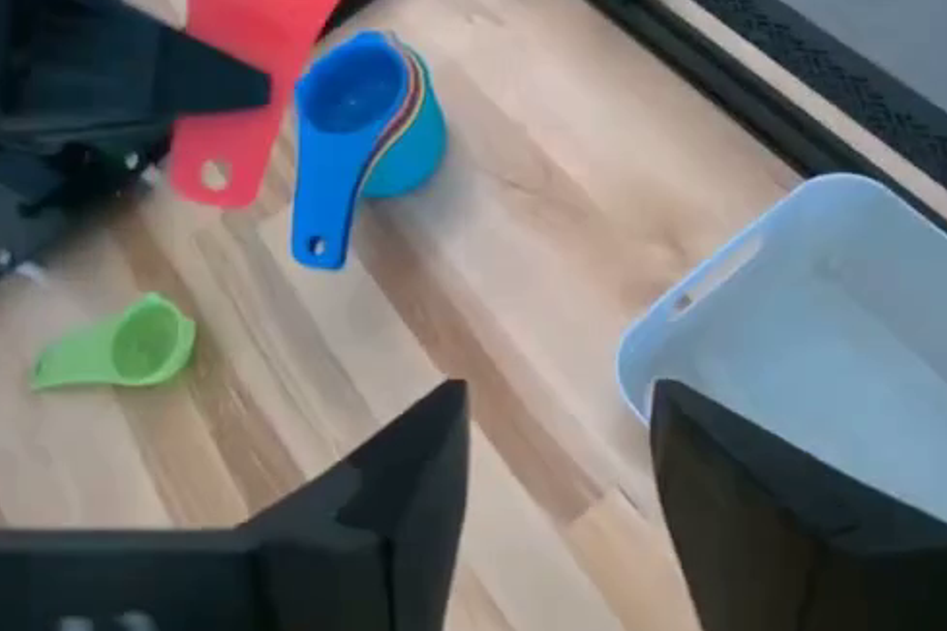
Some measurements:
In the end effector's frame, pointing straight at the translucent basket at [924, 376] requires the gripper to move down.
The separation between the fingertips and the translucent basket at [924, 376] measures 26.9 centimeters.
